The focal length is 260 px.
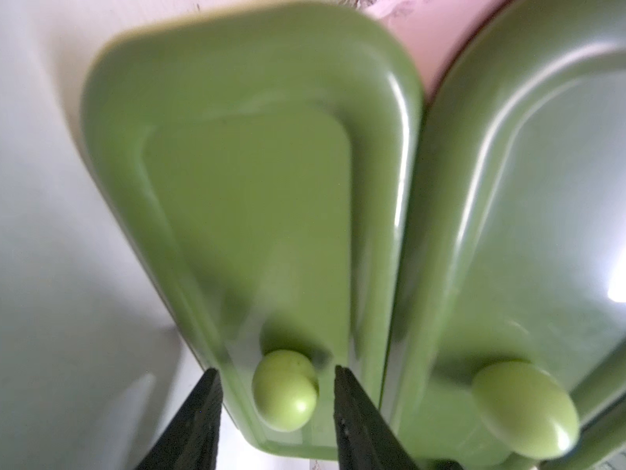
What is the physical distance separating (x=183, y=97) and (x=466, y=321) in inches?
3.55

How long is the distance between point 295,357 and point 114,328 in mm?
54

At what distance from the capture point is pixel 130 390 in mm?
66

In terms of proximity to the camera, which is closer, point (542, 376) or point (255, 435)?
point (542, 376)

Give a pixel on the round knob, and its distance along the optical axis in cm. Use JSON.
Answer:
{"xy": [285, 390], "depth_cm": 8.3}

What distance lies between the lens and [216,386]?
0.079 m

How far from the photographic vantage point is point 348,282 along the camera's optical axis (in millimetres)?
74

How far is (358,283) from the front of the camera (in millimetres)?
73

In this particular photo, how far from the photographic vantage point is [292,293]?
7.6 centimetres

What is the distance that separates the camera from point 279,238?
0.213ft

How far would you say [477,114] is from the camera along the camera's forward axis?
0.161ft

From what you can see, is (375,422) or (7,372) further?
(375,422)

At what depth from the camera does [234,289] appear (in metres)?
0.075

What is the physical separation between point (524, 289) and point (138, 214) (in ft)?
0.328

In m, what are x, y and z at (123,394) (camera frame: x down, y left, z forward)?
(0.038, 0.049, 0.063)

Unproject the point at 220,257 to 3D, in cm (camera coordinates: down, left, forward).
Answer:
(0.6, 2.5, 6.8)

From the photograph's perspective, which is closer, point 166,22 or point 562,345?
point 166,22

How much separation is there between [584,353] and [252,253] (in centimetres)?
10.6
